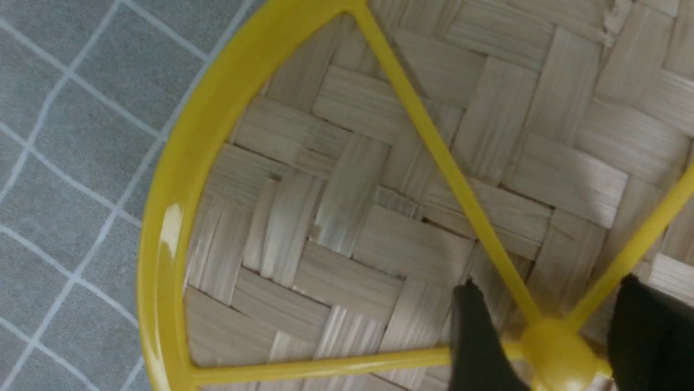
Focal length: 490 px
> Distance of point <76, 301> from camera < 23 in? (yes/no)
Yes
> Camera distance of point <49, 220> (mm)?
It's about 236 mm away.
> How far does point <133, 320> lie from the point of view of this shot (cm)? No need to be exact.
Roughly 24 cm from the viewpoint.
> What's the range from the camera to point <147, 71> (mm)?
226 mm from the camera.
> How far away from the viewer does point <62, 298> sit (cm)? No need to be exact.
24 cm or so.
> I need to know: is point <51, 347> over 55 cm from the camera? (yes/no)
No
